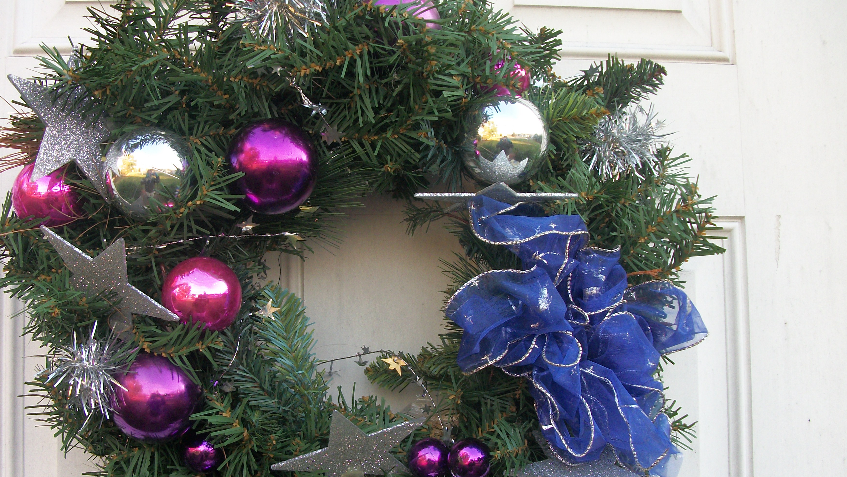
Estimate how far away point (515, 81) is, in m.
0.693
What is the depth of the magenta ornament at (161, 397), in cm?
67.0
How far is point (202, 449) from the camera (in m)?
0.654
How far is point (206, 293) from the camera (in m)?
0.655
